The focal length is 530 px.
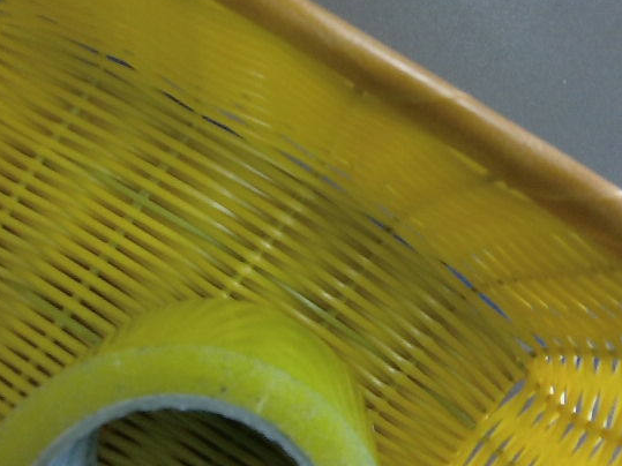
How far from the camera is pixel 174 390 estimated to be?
0.347 ft

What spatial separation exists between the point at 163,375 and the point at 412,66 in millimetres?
84

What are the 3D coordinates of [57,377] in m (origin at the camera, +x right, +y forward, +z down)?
(-0.051, 0.108, 0.029)

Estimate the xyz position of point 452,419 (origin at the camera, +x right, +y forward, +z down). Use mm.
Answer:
(48, 182, 63)

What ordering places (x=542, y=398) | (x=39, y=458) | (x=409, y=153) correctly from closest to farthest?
1. (x=39, y=458)
2. (x=409, y=153)
3. (x=542, y=398)

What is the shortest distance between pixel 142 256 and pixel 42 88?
0.07 meters

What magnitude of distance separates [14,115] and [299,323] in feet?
0.39

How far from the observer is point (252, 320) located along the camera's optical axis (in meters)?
0.14

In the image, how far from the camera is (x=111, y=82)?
0.577ft

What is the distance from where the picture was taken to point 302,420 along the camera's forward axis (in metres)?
0.11

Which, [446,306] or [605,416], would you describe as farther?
[446,306]

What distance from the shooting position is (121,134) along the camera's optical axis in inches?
6.99

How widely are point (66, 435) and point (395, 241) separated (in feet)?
0.36

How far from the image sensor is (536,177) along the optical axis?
0.398 ft

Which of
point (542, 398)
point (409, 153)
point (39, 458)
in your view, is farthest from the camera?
point (542, 398)

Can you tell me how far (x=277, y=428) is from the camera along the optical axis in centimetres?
10.6

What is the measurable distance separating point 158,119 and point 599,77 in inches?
6.05

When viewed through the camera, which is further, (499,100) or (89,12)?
(499,100)

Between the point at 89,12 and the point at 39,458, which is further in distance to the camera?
the point at 89,12

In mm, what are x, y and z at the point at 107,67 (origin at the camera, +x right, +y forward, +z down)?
(-67, 175, -55)

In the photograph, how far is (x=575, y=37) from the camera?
18.6 centimetres

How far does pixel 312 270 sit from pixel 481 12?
0.11 meters

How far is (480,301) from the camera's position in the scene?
0.18m
